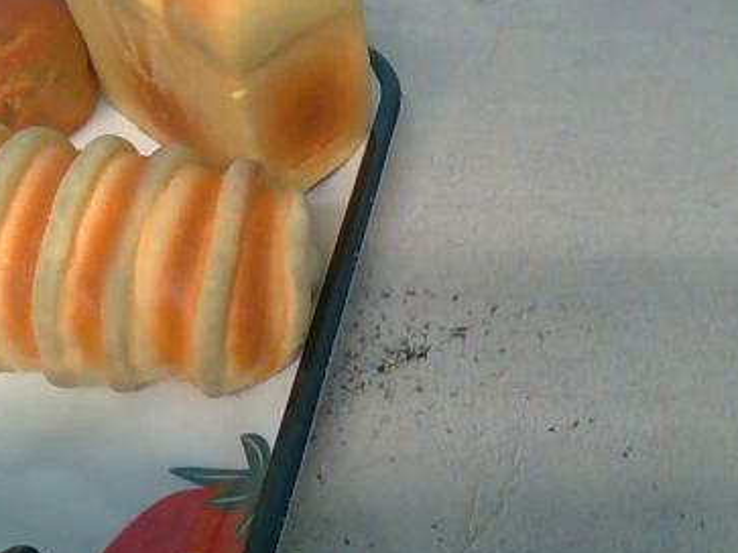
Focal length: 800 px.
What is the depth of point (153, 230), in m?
0.186
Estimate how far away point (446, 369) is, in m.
0.219
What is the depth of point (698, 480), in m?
0.204
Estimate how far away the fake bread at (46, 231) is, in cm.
20.2
